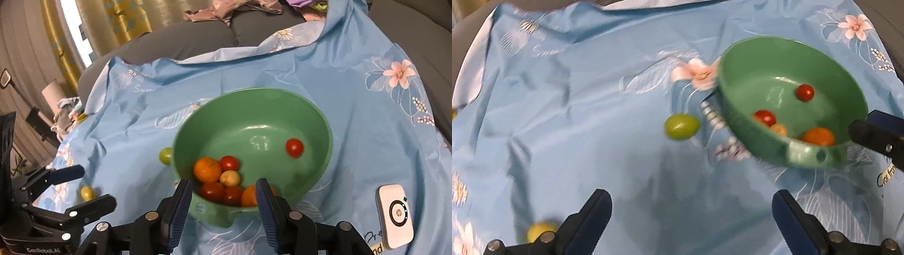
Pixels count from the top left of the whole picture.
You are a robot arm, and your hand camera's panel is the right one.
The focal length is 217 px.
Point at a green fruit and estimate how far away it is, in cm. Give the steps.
Position in the image: (682, 126)
Edges: (663, 126), (700, 126)
Apparent size = 700 - 663 = 37 px
Physical size ≈ 4.5 cm
Depth = focal length × physical size / apparent size = 217 × 4.5 / 37 = 26.4 cm
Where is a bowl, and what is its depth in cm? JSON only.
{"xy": [740, 111], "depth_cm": 20.5}
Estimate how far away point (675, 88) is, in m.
0.30
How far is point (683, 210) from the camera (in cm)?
21.9
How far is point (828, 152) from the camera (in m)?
0.17
